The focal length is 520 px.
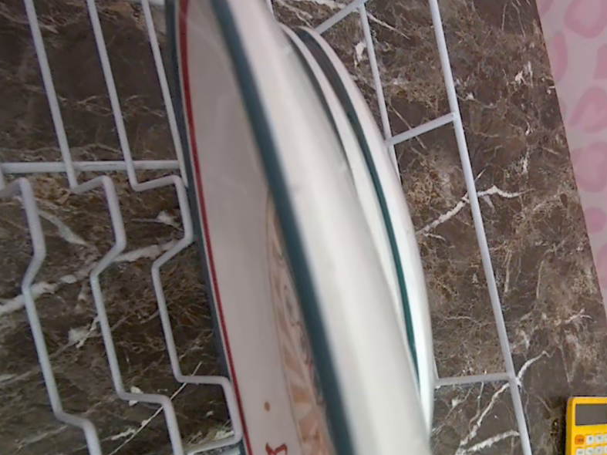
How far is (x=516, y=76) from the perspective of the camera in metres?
0.537

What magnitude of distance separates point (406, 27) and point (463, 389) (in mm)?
295

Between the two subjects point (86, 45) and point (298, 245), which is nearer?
point (298, 245)

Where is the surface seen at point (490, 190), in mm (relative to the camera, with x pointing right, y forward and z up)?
(181, 480, 34)

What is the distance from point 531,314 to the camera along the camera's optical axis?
479 millimetres

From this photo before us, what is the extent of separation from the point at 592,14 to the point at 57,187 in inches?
23.92

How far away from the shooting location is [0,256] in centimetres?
27.8

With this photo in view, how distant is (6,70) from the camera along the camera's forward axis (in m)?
0.298

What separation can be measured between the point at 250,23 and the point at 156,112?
271 mm

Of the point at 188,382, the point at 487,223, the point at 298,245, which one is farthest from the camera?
the point at 487,223

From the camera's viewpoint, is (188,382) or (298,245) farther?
(188,382)

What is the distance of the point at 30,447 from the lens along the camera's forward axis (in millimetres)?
265

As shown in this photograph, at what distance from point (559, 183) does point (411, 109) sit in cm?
23.0

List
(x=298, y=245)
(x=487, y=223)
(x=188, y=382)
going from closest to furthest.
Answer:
(x=298, y=245) → (x=188, y=382) → (x=487, y=223)

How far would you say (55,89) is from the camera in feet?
1.003

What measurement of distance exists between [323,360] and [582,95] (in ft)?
2.276

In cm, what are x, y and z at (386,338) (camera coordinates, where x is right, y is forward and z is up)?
(1.0, 6.1, -1.3)

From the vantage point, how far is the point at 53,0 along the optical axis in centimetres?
31.7

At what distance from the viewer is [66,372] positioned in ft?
0.916

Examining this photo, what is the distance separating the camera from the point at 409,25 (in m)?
0.460

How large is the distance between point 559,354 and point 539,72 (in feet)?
0.989

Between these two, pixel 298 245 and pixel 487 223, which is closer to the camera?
pixel 298 245

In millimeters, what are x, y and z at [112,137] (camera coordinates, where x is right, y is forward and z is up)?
(-93, 315, 42)
